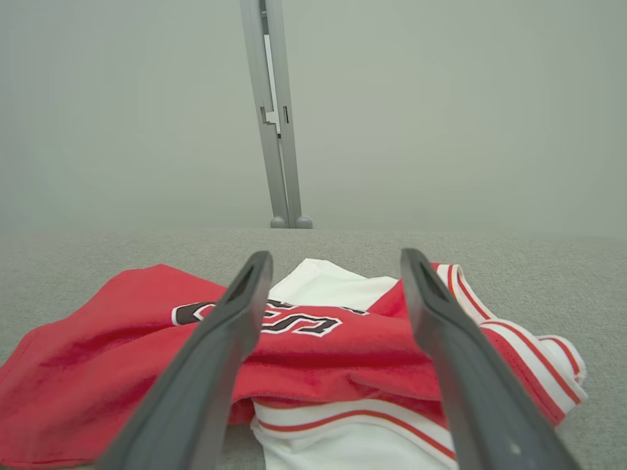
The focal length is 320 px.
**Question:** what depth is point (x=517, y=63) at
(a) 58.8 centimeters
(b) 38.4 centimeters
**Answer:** a

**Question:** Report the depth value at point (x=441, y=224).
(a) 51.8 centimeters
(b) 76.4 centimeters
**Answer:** b

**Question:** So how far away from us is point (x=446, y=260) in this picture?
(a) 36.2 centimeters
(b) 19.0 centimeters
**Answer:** a

